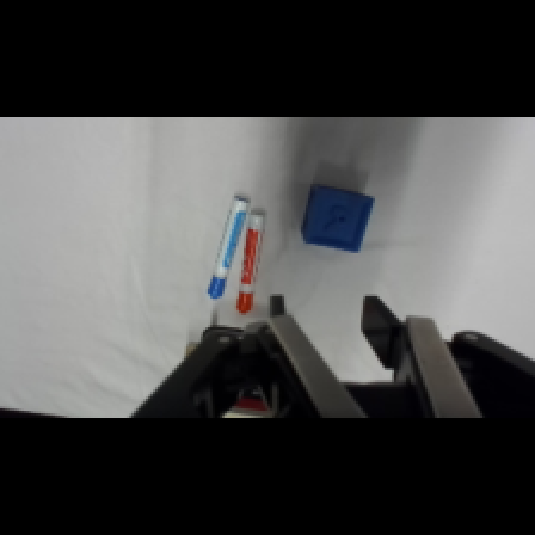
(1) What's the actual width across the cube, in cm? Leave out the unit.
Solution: 6
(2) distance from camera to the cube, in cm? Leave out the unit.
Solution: 27
